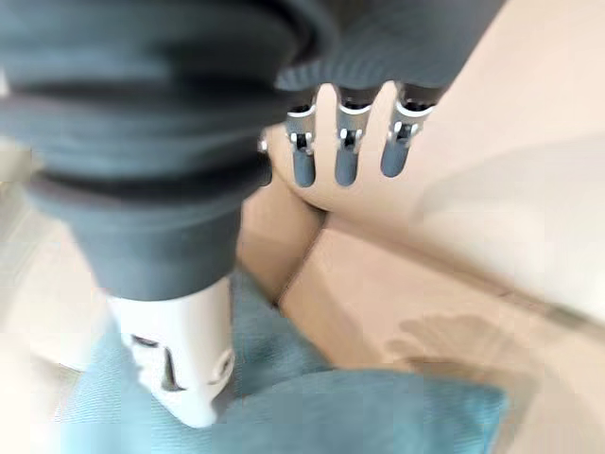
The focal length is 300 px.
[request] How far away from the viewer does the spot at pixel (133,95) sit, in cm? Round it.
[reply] Roughly 4 centimeters.
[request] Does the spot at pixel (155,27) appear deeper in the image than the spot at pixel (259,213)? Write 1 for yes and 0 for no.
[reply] 0
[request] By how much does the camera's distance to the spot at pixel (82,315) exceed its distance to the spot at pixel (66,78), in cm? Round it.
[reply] Roughly 37 centimeters.
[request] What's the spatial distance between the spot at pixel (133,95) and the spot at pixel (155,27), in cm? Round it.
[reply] Roughly 1 centimeter.
